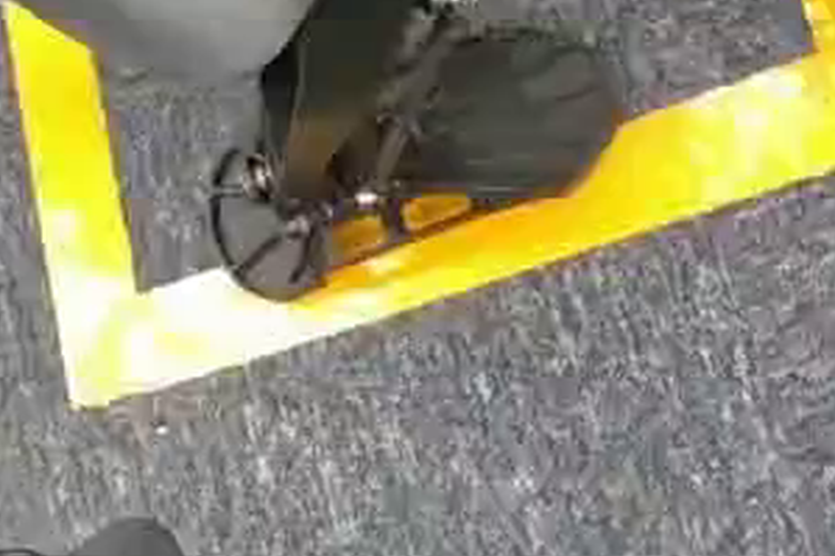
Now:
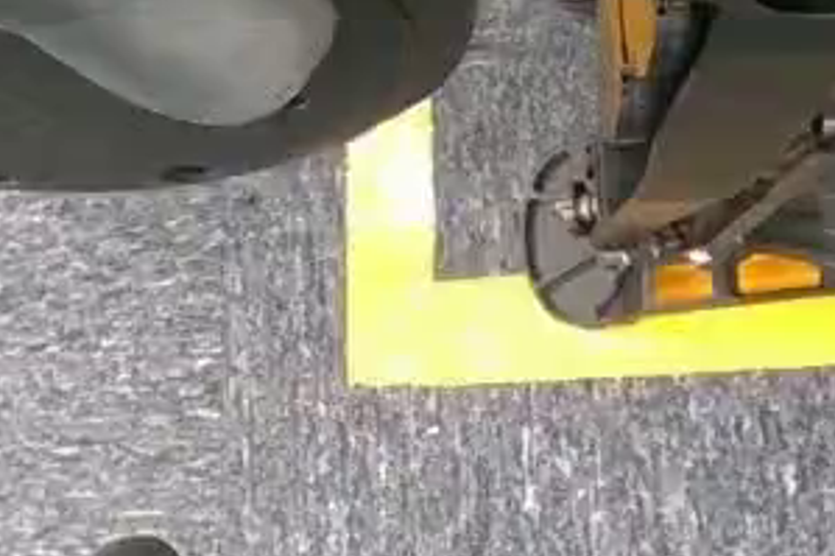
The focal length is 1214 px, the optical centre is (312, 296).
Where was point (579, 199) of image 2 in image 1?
[254, 170]
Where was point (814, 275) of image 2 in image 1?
[466, 202]
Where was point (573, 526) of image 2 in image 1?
[307, 483]
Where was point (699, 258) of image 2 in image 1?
[366, 200]
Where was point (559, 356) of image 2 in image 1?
[265, 330]
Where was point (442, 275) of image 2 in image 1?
[145, 285]
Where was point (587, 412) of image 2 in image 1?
[299, 375]
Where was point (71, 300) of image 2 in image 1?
out of view
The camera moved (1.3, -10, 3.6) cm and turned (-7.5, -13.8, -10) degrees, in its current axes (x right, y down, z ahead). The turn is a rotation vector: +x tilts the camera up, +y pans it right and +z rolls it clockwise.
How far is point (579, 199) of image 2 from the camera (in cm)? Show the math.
Same point in image 1: (254, 170)
Lens distortion: small
Without the rotation = (254, 170) rotated by (7.5, 13.8, 10) degrees = (589, 20)
Parallax in y = 20 - 199 = -179 px
Pixels from centre = 20 - 296 = -276 px
Depth = (focal length * move down - pixels from centre * move ahead) / parallax = (1214 * (-10) - (-276) * 3.6) / (-179) = (-12140 - (-993.6)) / (-179) = -11146.4 / (-179) = 62.3 cm
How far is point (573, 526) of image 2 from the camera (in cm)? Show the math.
Same point in image 1: (307, 483)
Lens distortion: small
Without the rotation = (307, 483) rotated by (7.5, 13.8, 10) degrees = (583, 348)
Parallax in y = 348 - 526 = -178 px
Pixels from centre = 348 - 296 = 52 px
Depth = (focal length * move down - pixels from centre * move ahead) / parallax = (1214 * (-10) - 52 * 3.6) / (-178) = (-12140 - 187.2) / (-178) = -12327.2 / (-178) = 69.3 cm
